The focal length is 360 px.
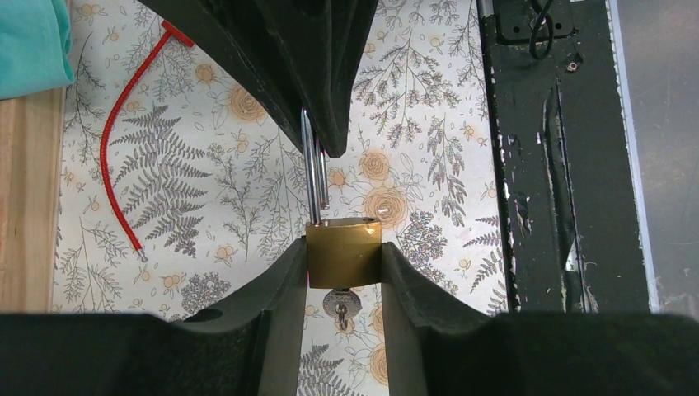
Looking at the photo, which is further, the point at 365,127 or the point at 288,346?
the point at 365,127

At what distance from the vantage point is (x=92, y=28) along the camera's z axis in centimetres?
36.7

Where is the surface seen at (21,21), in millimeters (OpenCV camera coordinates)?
(-280, -153, 299)

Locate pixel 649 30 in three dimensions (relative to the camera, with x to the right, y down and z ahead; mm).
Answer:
(291, -166, 342)

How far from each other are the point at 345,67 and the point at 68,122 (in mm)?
369

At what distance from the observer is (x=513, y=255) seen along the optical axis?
333 millimetres

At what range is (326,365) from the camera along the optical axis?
1.093 ft

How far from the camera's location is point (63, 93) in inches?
14.05

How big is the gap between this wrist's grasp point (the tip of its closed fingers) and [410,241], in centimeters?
19.9

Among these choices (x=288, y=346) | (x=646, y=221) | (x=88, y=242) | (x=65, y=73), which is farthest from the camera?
(x=88, y=242)

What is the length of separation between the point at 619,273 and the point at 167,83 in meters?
0.475

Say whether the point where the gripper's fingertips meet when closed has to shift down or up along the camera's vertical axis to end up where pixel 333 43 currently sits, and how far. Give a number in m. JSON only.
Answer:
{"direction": "up", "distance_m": 0.067}

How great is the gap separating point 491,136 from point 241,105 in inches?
9.83

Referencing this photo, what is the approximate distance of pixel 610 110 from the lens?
13.25 inches

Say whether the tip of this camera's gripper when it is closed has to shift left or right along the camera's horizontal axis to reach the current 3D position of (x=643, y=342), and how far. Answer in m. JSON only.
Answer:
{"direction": "right", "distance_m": 0.029}

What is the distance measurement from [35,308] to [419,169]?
0.386 meters

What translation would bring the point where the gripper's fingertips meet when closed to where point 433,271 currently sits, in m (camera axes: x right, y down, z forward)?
(0.080, 0.048, 0.186)

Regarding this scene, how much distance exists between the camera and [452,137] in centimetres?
34.4

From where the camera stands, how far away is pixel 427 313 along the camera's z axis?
0.075 m

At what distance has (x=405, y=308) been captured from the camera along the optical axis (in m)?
0.082

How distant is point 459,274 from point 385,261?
231 mm

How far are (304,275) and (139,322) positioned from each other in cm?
9.7

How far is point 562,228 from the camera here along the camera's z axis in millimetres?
332

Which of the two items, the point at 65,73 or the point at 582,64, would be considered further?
the point at 582,64

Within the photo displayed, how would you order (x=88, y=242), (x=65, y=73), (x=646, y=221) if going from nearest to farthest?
(x=65, y=73) → (x=646, y=221) → (x=88, y=242)

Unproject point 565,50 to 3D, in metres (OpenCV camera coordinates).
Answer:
(0.208, -0.147, 0.342)
